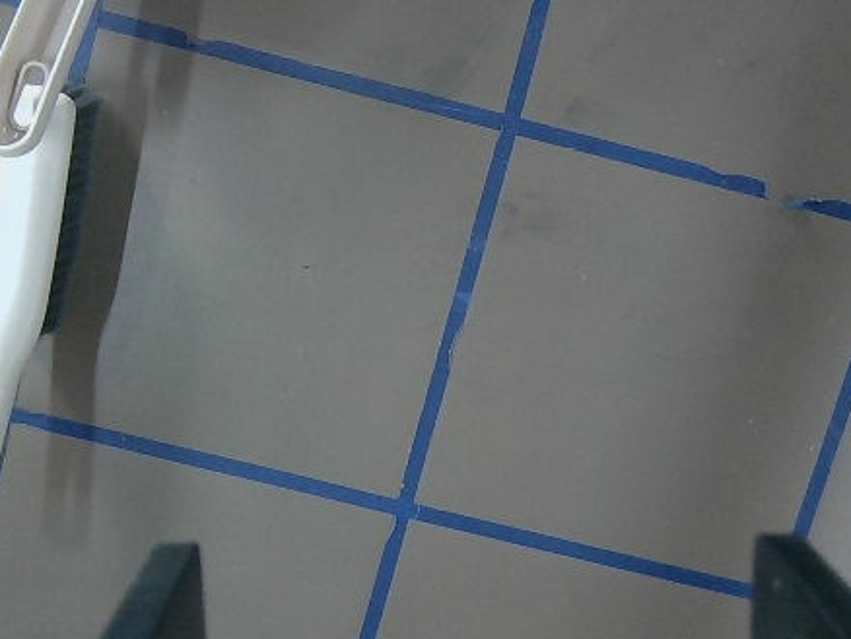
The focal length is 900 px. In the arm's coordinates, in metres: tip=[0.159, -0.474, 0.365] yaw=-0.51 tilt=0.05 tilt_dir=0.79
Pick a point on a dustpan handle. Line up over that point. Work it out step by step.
Dustpan handle: at (55, 10)
Where the gripper would land: (421, 290)
Gap right in the picture ≈ -0.175 m
Gap up in the picture ≈ 0.152 m
Picture right, in the arm's axes = (cos(yaw), sin(yaw)) = (cos(-0.51), sin(-0.51)) = (0.873, -0.488)
Picture up, in the arm's axes = (-sin(yaw), cos(yaw)) = (0.488, 0.873)
Move = gap right · picture right + gap up · picture up = -0.175 · (0.873, -0.488) + 0.152 · (0.488, 0.873) = (-0.079, 0.218) m
Target = tip + move = (0.159, -0.474) + (-0.079, 0.218) = (0.080, -0.256) m
Distance to move = √((-0.079)² + 0.218²) = 0.232 m
Lined up before moving (within 0.02 m)? 0.232 ≥ 0.02, so no
